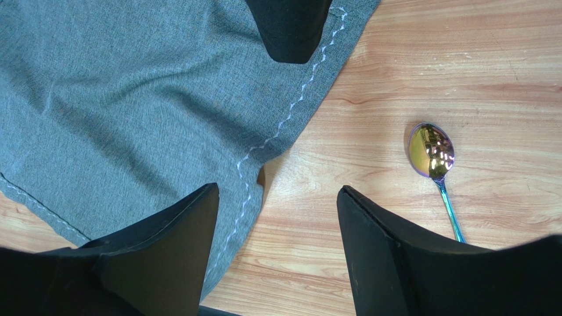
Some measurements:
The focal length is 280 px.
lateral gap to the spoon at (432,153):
12.6 centimetres to the right
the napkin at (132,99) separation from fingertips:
28.1 centimetres
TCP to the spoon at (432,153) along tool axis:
6.6 centimetres
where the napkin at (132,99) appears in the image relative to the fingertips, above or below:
above
